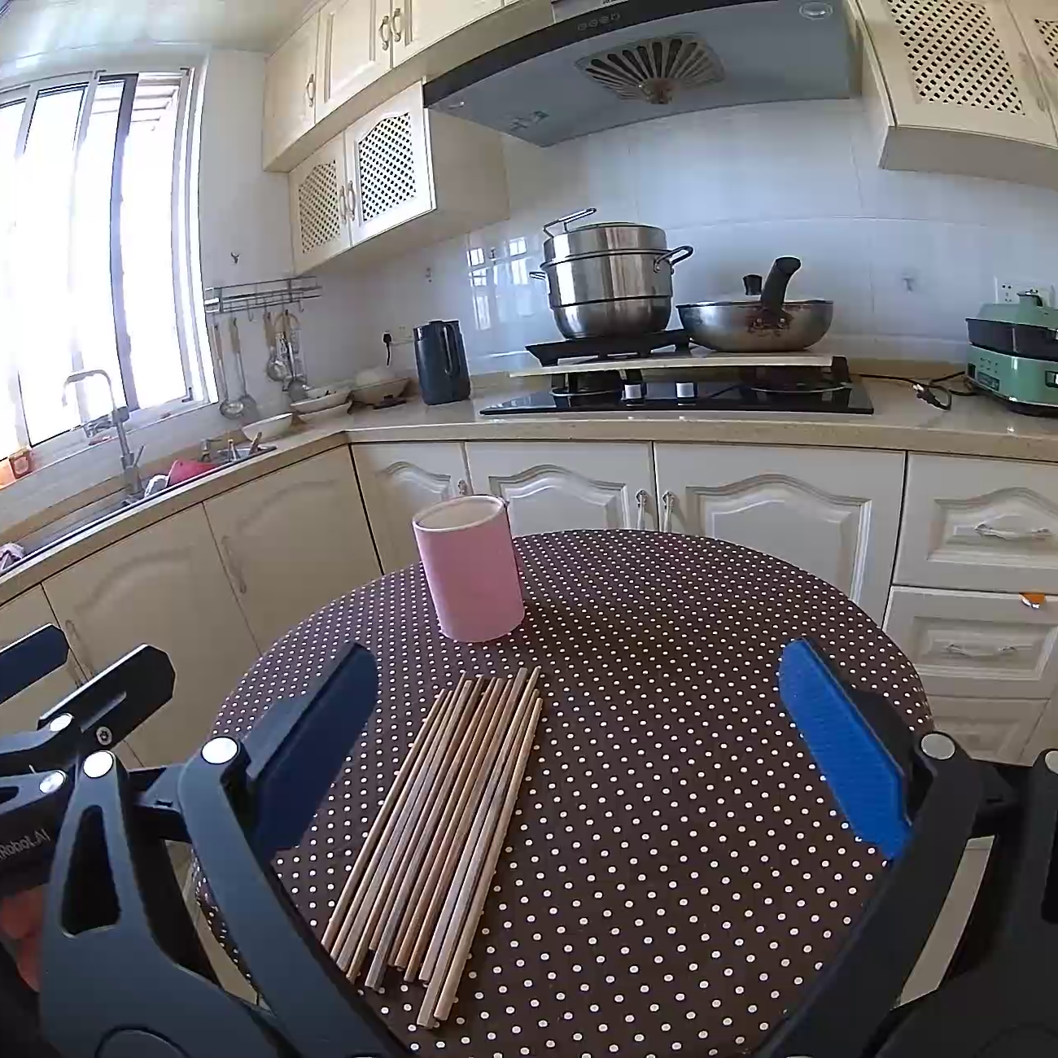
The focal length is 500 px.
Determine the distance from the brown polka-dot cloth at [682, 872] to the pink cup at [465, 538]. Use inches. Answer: 11.5 inches
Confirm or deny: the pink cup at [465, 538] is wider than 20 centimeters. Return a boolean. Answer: false
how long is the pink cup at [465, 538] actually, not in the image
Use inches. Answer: 5.3 inches
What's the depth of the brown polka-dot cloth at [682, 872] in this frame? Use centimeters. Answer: 20.1 centimeters
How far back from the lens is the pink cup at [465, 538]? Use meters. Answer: 0.397 meters
